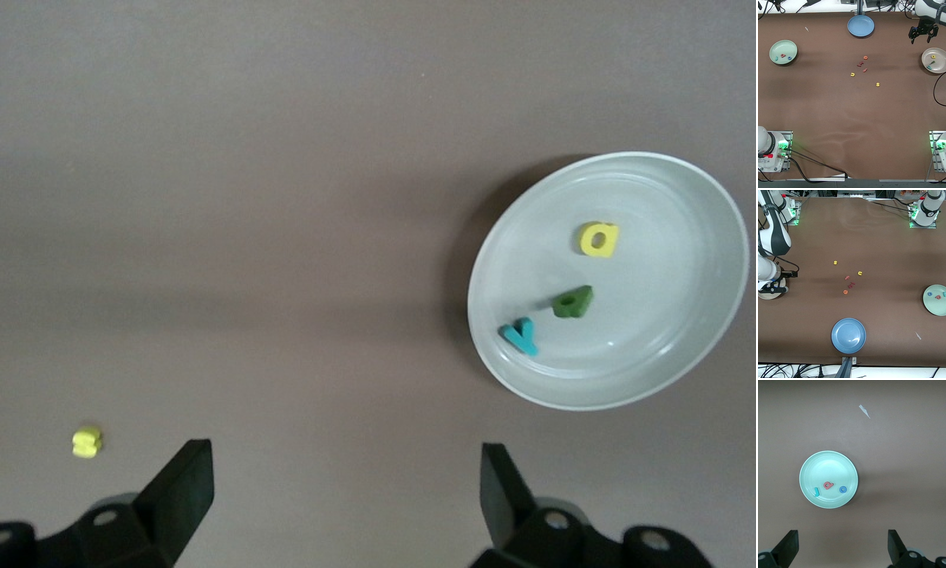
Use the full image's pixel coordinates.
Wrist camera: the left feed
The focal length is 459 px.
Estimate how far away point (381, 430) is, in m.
0.397
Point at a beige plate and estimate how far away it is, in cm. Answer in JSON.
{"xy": [685, 355], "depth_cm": 35.0}
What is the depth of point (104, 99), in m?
0.293
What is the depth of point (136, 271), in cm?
33.7
